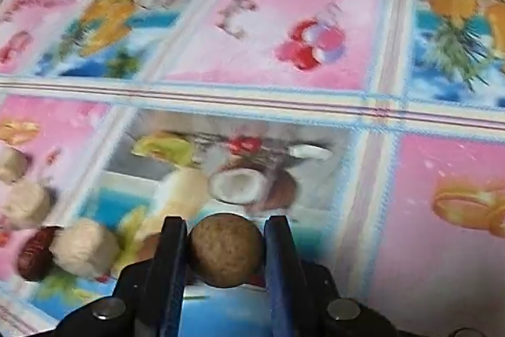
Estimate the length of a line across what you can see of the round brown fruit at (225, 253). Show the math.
Actual size: about 2.1 cm
Opposite edges: (225, 211), (225, 288)
Size in pixels = 288 - 211 = 77 px
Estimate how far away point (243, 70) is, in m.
0.236
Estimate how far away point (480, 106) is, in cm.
16.8
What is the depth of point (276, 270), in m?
0.092
